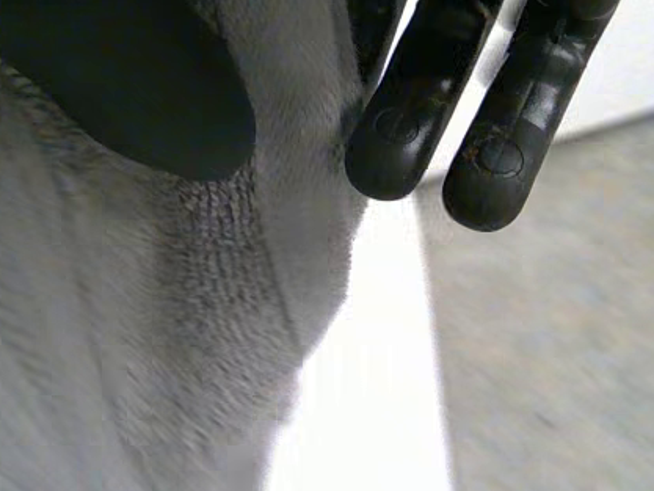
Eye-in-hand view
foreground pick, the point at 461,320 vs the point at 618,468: point at 618,468
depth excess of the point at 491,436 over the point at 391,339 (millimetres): 87
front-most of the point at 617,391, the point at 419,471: point at 419,471
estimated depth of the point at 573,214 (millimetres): 755
